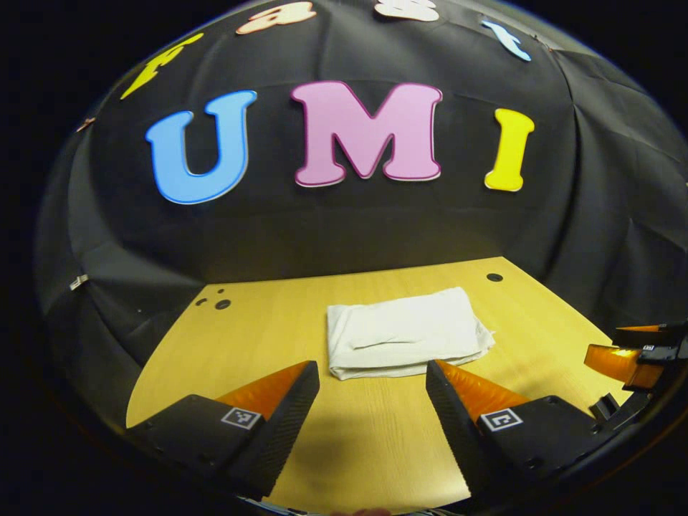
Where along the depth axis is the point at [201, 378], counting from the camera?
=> 14.4 inches
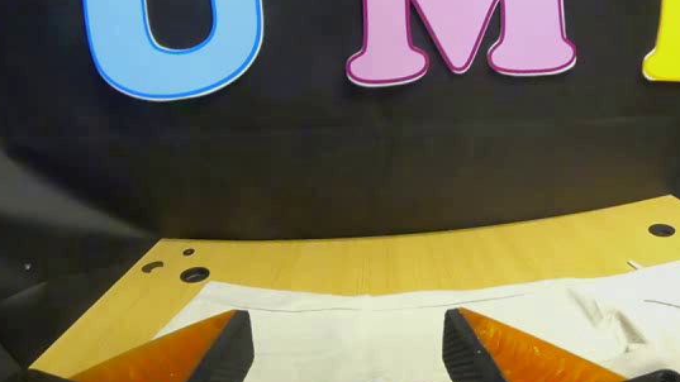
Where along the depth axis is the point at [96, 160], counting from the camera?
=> 25.9 inches
